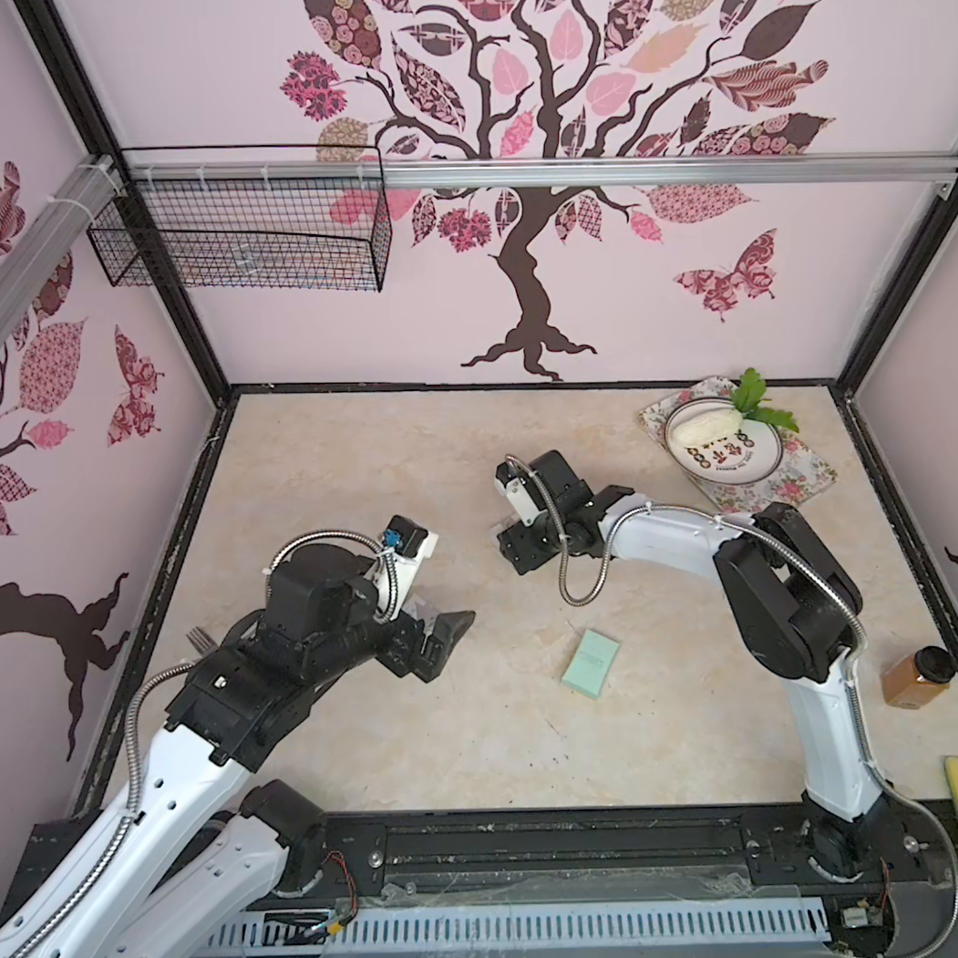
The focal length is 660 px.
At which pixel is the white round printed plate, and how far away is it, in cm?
(757, 446), 113.1 cm
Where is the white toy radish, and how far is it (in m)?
(750, 391), 1.165 m
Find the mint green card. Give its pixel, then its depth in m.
(595, 654), 0.885 m
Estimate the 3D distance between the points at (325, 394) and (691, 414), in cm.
67.0
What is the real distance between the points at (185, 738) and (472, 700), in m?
0.452
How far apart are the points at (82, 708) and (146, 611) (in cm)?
16.5
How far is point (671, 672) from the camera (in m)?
0.891
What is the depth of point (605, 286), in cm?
113.4
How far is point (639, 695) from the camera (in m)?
0.877
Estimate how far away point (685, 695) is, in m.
0.877
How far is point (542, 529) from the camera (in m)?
0.861
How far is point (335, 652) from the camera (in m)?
0.573
